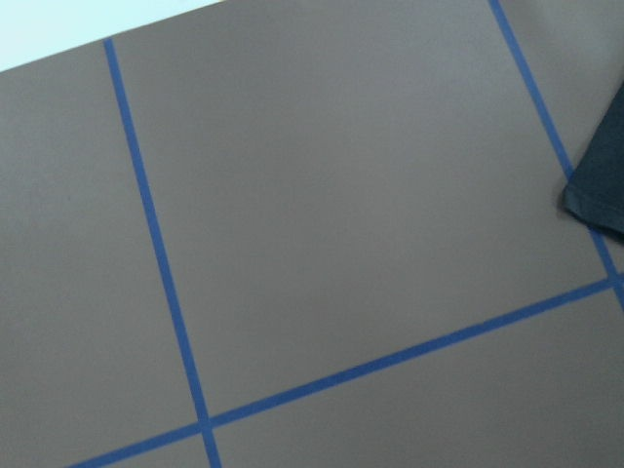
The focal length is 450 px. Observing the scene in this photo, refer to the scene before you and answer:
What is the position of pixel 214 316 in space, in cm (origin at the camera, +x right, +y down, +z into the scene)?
(-9.3, 7.6, 43.1)

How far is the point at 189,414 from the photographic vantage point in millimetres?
409

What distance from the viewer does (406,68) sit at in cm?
49.6

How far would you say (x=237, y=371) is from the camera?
41.8 centimetres

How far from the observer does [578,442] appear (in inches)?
15.70

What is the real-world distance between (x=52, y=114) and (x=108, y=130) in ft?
0.216

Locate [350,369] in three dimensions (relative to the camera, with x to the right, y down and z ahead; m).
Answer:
(0.035, 0.122, 0.418)

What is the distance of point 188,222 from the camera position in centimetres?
45.5

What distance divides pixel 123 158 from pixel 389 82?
0.294 meters

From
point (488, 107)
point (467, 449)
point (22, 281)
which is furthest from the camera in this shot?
point (488, 107)

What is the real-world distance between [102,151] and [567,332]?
0.495 metres

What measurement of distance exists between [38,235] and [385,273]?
1.138 ft

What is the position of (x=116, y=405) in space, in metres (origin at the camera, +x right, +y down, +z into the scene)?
(-0.178, 0.153, 0.411)

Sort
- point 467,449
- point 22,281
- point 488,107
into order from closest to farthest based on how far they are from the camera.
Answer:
point 467,449, point 22,281, point 488,107

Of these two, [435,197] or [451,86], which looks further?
[451,86]

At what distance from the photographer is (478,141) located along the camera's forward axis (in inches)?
18.67

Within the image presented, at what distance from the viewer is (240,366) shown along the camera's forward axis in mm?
419

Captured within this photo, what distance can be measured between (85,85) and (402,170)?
35.4 centimetres

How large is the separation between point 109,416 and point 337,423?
20.6cm

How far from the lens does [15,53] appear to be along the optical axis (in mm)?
505

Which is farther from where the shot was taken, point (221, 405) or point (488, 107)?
point (488, 107)

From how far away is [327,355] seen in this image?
0.421 m

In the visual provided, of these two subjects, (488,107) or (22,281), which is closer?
(22,281)
